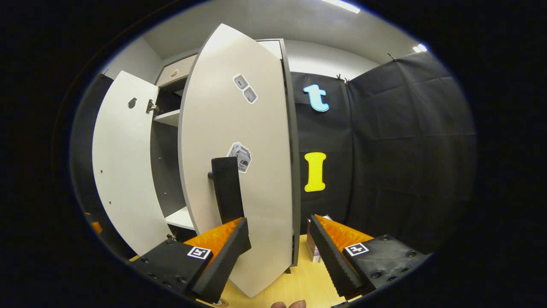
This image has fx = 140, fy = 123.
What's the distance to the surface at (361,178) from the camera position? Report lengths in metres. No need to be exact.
Roughly 0.91 metres
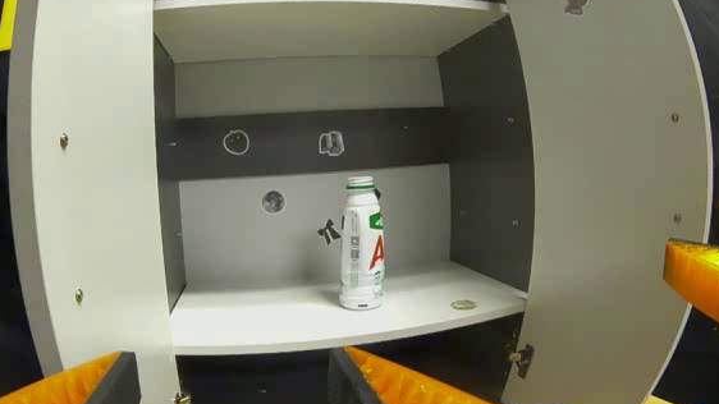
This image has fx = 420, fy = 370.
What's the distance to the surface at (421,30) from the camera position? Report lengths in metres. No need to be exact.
Roughly 0.62 metres
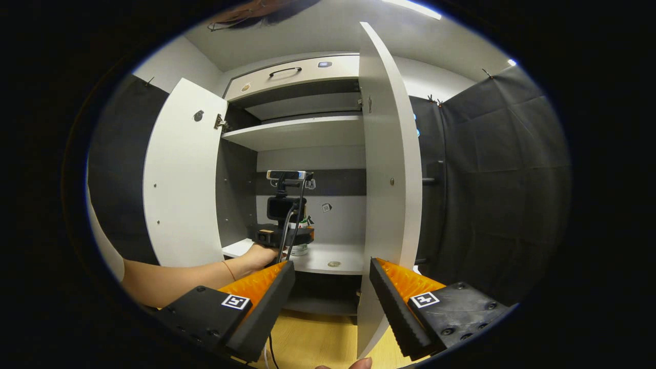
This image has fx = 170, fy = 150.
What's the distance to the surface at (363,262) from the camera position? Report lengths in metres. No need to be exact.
Roughly 0.41 metres
